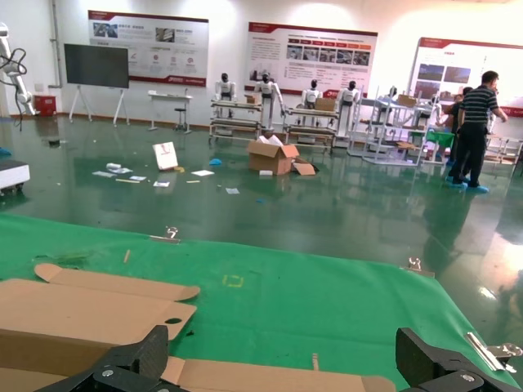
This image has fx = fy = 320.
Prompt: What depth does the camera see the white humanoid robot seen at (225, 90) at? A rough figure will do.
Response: Somewhere near 546 cm.

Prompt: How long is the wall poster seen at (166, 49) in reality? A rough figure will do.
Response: around 201 cm

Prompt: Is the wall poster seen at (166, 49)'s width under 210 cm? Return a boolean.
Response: true

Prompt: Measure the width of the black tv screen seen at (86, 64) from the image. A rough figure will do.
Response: That'd be about 64 cm.

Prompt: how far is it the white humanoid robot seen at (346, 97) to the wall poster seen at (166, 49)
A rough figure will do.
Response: Estimated: 311 cm.

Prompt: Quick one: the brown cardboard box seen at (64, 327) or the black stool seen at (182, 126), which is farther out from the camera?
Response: The black stool, it's more distant.

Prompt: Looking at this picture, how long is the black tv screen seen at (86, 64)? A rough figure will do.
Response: Maybe 105 cm.

